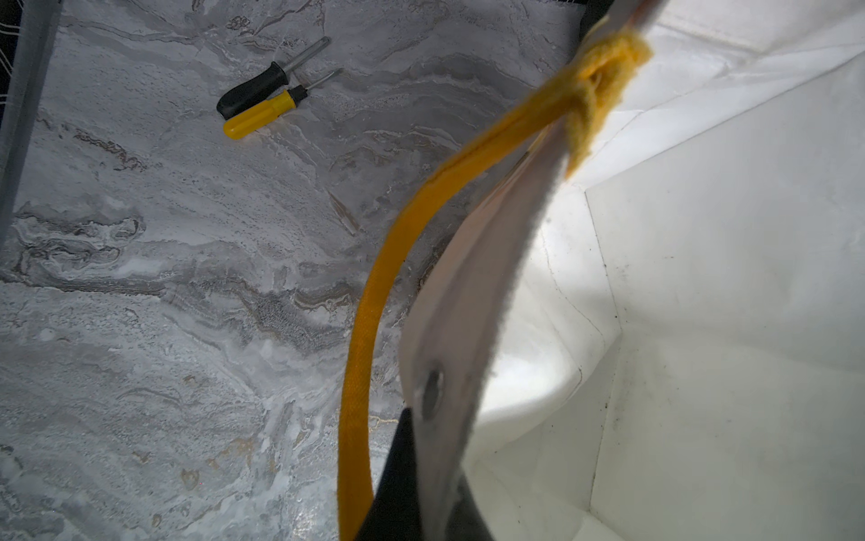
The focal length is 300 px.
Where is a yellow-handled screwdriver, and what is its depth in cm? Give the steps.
Pixel: (262, 113)
Edge pixels: (225, 133), (333, 77)
Size in the image = √((333 - 225)² + (133 - 77)²) = 122 px
Actual size ≈ 12.8 cm
Distance = focal length × actual size / size in the image = 300 × 12.8 / 122 = 31.5 cm
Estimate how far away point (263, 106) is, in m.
0.309
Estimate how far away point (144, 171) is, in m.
0.295
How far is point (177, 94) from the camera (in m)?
0.314
